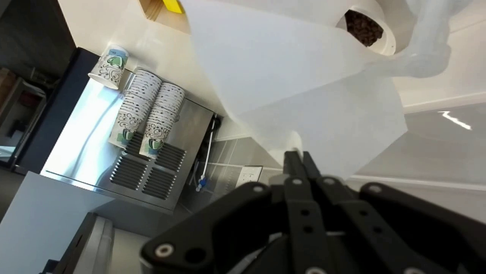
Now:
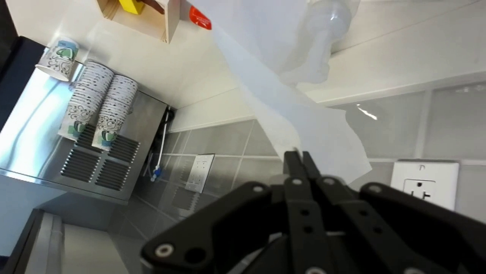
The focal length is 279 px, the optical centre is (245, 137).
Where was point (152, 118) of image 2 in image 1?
[199, 126]
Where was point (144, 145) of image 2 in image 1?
[190, 154]
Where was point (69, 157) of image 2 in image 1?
[118, 165]
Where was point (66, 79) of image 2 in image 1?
[116, 87]
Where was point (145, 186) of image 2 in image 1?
[191, 196]
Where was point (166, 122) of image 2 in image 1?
[212, 130]
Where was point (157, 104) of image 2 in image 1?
[203, 112]
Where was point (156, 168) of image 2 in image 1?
[201, 178]
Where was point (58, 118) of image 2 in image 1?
[109, 126]
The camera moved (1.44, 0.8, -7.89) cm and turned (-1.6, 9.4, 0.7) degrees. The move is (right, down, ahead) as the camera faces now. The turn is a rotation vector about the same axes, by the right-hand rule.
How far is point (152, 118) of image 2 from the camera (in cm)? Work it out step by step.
Match in image 1: (199, 126)
Lens distortion: small
Without the rotation = (199, 126) rotated by (1.6, -9.4, -0.7) degrees = (150, 118)
Shift in x = 150 - 152 = -2 px, too small to triangulate
Depth ≈ 120.4 cm
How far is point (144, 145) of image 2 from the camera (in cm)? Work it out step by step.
Match in image 1: (190, 154)
Lens distortion: small
Without the rotation = (190, 154) rotated by (1.6, -9.4, -0.7) degrees = (141, 148)
Shift in x = 141 - 144 = -3 px, too small to triangulate
Depth ≈ 117.9 cm
